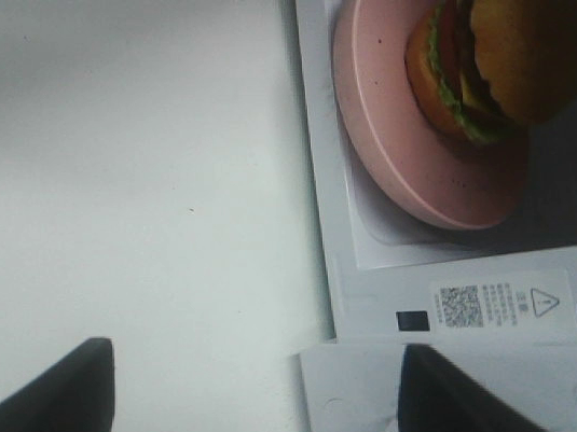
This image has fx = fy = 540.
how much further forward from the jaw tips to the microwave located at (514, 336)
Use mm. 97
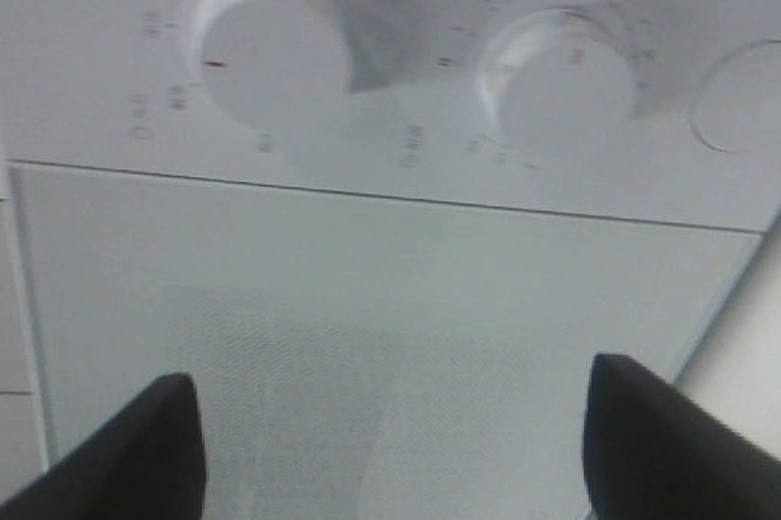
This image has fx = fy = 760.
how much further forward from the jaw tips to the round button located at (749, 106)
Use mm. 110
